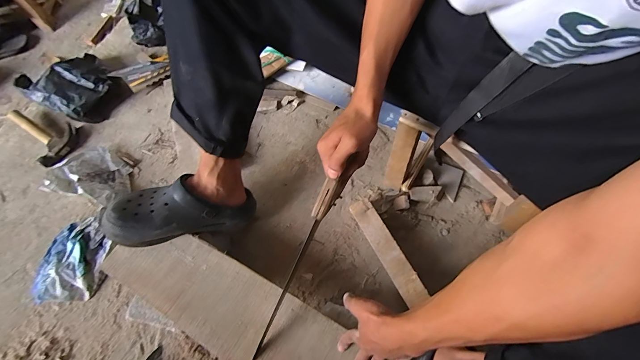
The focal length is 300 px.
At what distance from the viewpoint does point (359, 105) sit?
15.47 inches

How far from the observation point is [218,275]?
55.9 cm

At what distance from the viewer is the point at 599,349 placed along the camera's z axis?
222 mm

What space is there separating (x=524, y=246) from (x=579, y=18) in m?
0.161

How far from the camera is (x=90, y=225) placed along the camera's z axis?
2.134 ft

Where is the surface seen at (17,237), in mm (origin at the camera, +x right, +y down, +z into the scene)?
(-720, 137, 707)

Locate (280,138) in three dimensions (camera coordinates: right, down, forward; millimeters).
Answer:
(-103, -108, 776)

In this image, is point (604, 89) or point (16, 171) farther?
point (16, 171)

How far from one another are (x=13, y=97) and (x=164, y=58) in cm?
51.4

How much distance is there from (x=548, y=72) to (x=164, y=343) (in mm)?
751

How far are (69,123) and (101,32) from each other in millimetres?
417

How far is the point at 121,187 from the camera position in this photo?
72.9cm

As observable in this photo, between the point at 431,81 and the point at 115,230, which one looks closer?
the point at 431,81

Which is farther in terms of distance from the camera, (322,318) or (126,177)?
(126,177)

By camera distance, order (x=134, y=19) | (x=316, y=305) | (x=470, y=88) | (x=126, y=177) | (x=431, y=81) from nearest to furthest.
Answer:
1. (x=470, y=88)
2. (x=431, y=81)
3. (x=316, y=305)
4. (x=126, y=177)
5. (x=134, y=19)

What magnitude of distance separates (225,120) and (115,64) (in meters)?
0.667

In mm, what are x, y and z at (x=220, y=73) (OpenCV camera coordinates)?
(-152, -163, 454)

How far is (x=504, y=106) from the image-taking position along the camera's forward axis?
33.9 centimetres

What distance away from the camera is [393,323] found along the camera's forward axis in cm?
35.4

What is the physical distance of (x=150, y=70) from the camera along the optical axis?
86.1cm

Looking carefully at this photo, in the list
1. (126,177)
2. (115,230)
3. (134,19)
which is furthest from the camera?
(134,19)

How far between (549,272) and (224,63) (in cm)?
45.4

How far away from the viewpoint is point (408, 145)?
1.873ft
